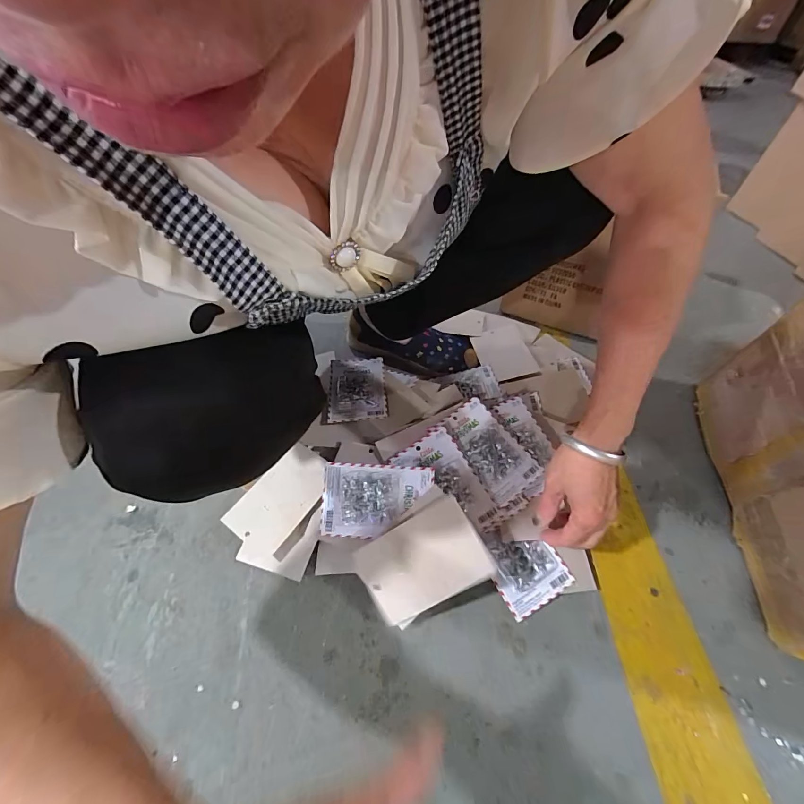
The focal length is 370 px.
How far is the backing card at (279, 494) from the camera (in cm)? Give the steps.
Opposite edges: (321, 458), (242, 541)
Real span ≈ 13.6 cm
Apparent span = √((321 - 242)² + (541 - 458)²) = 115 px
Depth = focal length · real span / apparent span = 370 · 13.6 / 115 = 43.8 cm
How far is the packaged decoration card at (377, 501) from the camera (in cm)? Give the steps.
Opposite edges: (324, 485), (434, 485)
Real span ≈ 12.1 cm
Apparent span = 434 - 324 = 110 px
Depth = focal length · real span / apparent span = 370 · 12.1 / 110 = 40.7 cm
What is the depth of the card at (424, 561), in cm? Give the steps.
Opposite edges: (370, 596), (476, 531)
Real span ≈ 12.5 cm
Apparent span = √((476 - 370)² + (596 - 531)²) = 124 px
Depth = focal length · real span / apparent span = 370 · 12.5 / 124 = 37.3 cm
